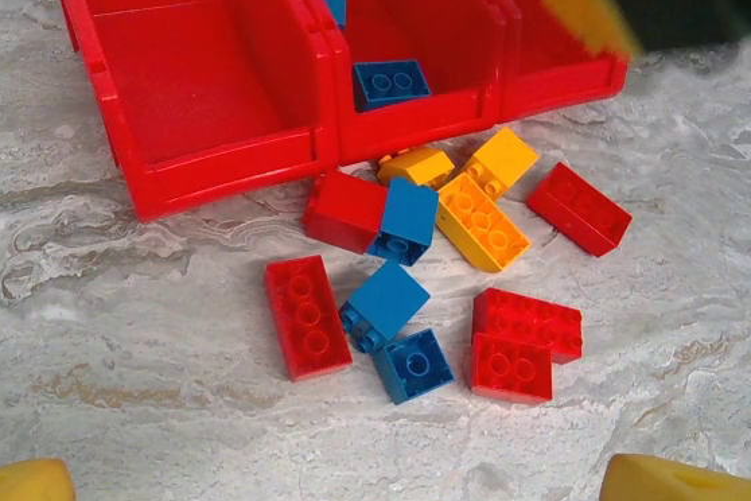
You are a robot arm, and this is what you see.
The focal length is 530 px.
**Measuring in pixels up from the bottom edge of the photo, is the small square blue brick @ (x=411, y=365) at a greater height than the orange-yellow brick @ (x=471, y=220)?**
no

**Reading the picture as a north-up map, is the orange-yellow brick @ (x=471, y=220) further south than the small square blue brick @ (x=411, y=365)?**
no

